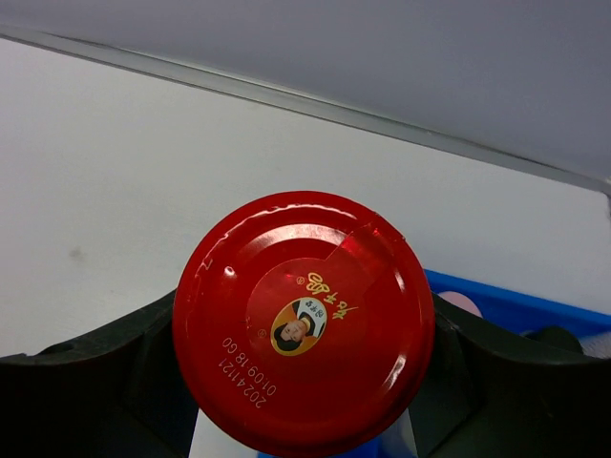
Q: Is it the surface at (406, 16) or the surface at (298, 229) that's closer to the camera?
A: surface at (298, 229)
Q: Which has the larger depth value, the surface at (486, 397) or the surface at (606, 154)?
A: surface at (606, 154)
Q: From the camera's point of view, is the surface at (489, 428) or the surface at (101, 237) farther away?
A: surface at (101, 237)
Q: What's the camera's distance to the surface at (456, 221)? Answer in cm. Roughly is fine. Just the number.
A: 46
